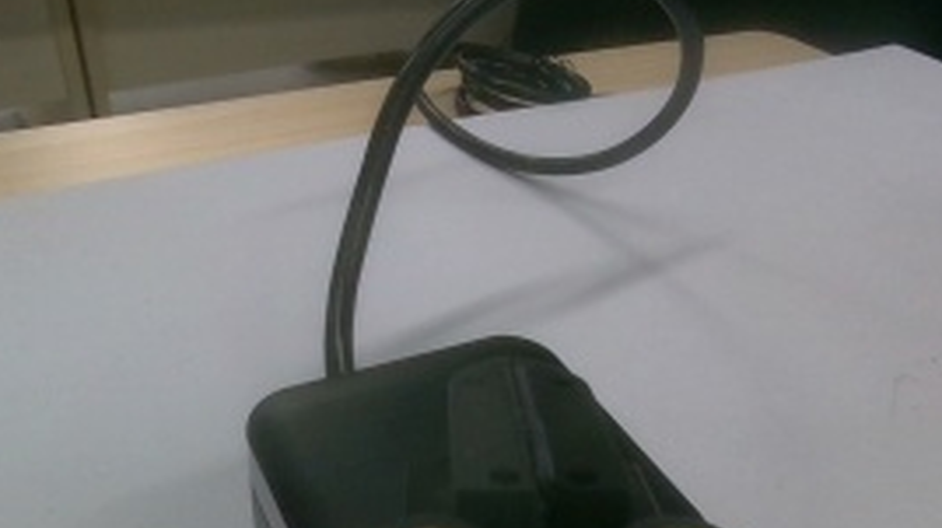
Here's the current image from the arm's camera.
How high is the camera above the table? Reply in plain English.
The camera is 14.9cm above the table.

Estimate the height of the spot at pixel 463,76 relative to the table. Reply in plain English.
Measured up from the table, the spot at pixel 463,76 is at 0.0cm.

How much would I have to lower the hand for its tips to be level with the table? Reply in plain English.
To bring its tips level with the table, the hand must descend 6.8cm.

